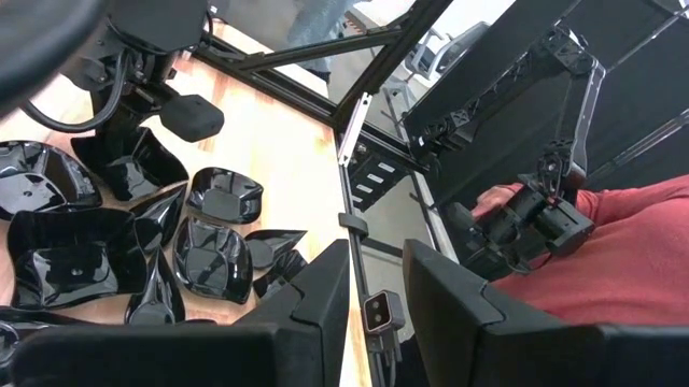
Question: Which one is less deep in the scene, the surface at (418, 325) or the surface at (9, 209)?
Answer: The surface at (418, 325).

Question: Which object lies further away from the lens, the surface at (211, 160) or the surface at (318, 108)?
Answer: The surface at (318, 108).

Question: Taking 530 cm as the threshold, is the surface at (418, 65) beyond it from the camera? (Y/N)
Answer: N.

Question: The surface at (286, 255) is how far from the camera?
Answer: About 42.8 cm.

